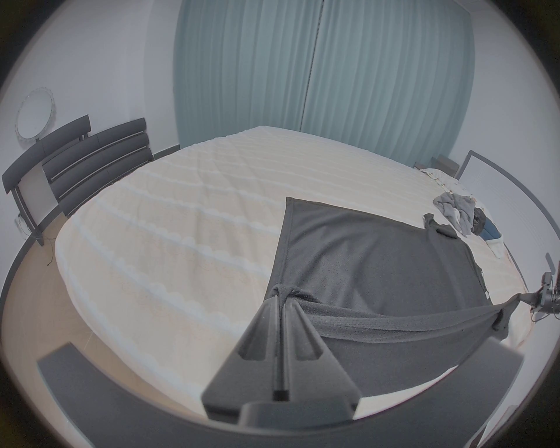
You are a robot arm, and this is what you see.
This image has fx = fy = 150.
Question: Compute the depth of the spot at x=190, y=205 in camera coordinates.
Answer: It's roughly 0.264 m from the lens.

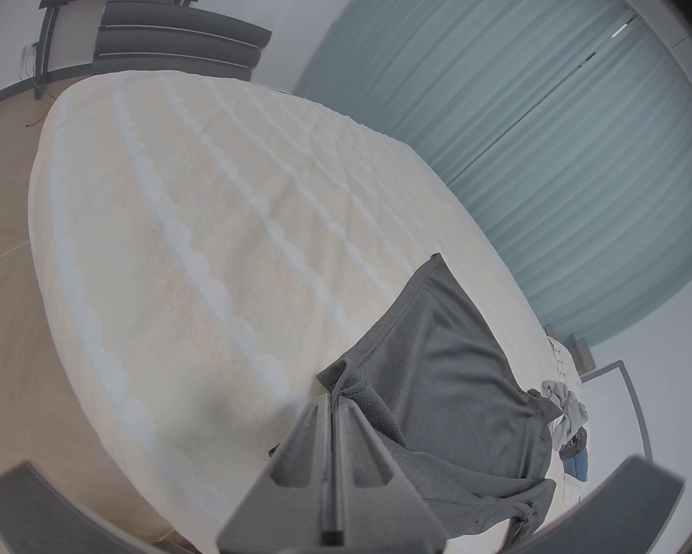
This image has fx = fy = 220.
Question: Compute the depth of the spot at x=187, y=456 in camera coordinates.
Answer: It's roughly 0.072 m from the lens.

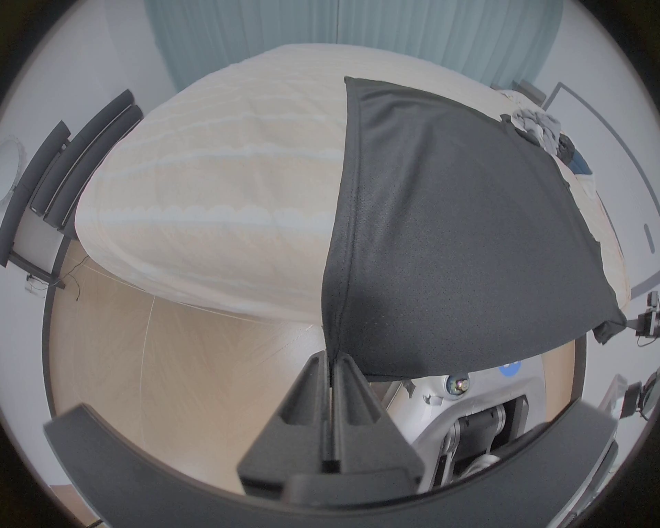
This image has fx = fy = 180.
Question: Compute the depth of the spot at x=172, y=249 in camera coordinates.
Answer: It's roughly 0.136 m from the lens.

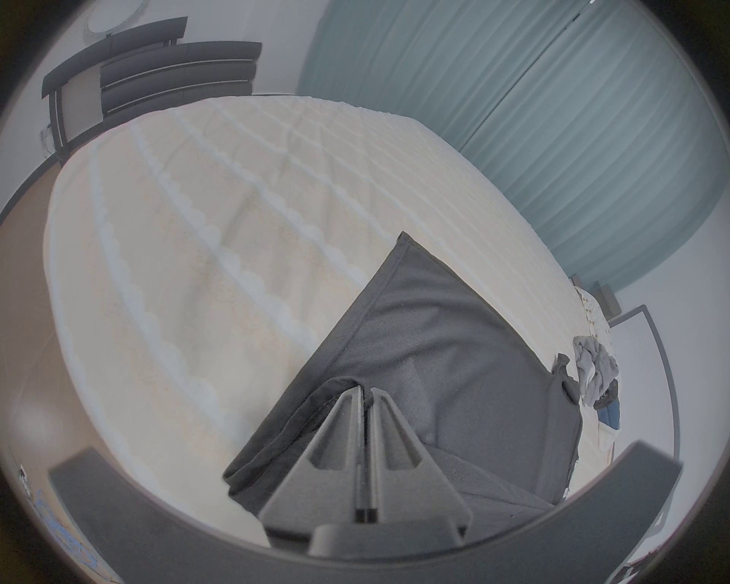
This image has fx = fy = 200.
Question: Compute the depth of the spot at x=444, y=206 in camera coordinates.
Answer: It's roughly 0.354 m from the lens.

